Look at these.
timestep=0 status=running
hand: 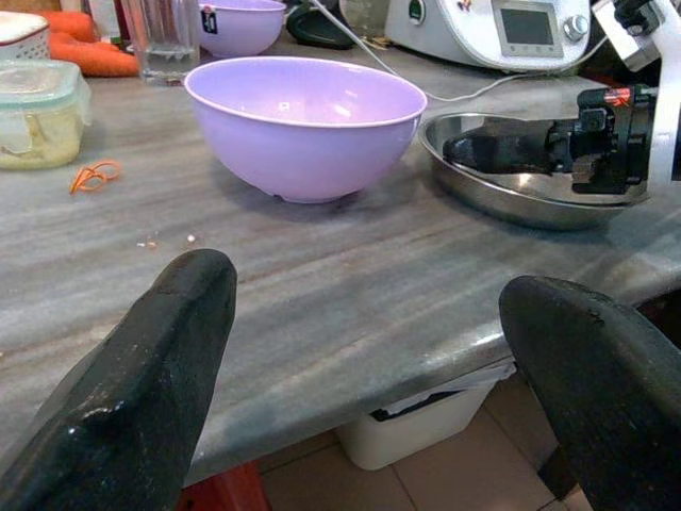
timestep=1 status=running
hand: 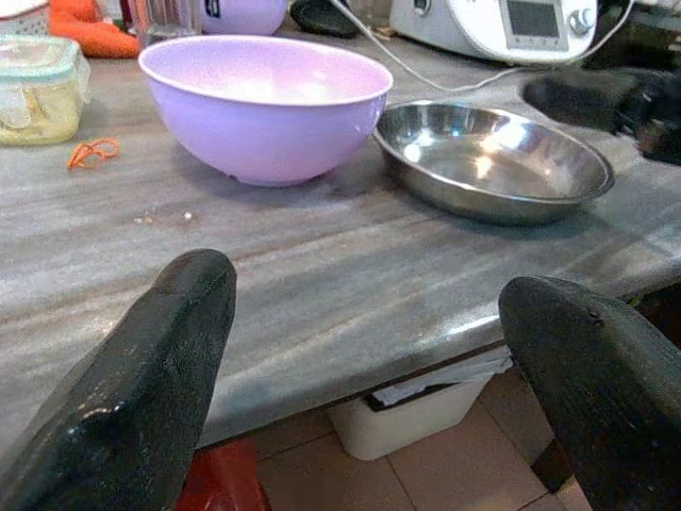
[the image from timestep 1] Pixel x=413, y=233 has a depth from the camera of 9.7 inches.
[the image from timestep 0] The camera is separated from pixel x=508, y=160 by 10.7 inches.
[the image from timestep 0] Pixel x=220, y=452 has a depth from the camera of 5.8 inches.
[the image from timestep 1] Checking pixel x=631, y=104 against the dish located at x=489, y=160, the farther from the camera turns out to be the dish located at x=489, y=160.
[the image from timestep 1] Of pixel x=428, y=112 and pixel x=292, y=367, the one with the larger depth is pixel x=428, y=112.
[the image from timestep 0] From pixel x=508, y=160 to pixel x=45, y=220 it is 10.8 inches.
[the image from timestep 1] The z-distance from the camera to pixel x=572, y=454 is 3.0 inches.
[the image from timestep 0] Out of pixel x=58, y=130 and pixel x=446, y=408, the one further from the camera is pixel x=446, y=408.
